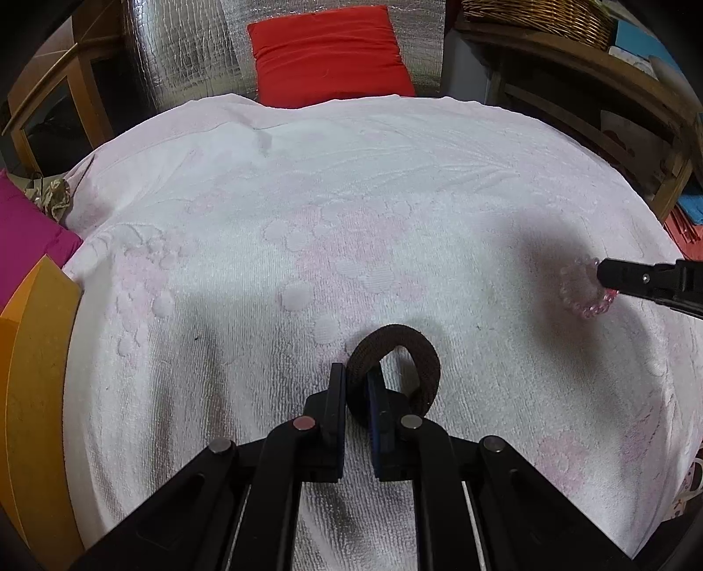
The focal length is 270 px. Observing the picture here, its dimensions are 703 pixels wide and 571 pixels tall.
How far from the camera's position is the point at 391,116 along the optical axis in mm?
324

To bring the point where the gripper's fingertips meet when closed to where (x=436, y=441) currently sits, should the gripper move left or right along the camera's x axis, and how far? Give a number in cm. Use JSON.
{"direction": "right", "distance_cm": 2.5}

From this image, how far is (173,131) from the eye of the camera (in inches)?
12.39

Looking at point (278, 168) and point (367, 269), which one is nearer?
point (367, 269)

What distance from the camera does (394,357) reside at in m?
0.127

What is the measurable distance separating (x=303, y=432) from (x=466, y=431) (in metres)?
0.075

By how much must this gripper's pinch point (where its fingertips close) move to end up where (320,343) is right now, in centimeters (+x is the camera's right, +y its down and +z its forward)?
(-1.6, -1.4, 0.7)

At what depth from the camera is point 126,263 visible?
0.180 meters

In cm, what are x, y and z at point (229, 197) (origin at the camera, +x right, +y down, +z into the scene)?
(-11.3, -9.8, 22.1)

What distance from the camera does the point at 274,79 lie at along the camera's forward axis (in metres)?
0.471

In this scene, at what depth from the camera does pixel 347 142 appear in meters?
0.267

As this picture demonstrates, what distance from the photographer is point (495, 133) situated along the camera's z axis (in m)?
0.296

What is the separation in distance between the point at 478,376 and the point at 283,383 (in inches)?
3.78

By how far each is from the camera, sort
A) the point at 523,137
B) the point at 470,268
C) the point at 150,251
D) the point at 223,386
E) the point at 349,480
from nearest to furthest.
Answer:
the point at 349,480 < the point at 223,386 < the point at 470,268 < the point at 150,251 < the point at 523,137

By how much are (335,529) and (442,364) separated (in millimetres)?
92

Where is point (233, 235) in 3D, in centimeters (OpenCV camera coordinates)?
(-8.8, -5.0, 18.5)

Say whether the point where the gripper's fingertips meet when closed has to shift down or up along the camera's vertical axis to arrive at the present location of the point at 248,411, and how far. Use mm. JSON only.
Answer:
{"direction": "down", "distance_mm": 20}

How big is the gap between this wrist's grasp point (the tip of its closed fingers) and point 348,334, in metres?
0.019

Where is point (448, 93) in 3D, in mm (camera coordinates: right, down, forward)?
(367, -780, 739)

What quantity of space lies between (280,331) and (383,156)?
199 mm

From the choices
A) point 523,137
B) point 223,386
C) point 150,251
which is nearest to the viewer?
point 223,386

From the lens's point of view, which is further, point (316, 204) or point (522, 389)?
point (316, 204)

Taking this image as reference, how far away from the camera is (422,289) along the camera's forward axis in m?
0.147

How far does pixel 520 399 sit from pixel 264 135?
0.399 meters

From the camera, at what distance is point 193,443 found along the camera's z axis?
10.8cm

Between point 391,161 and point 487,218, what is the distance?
110mm
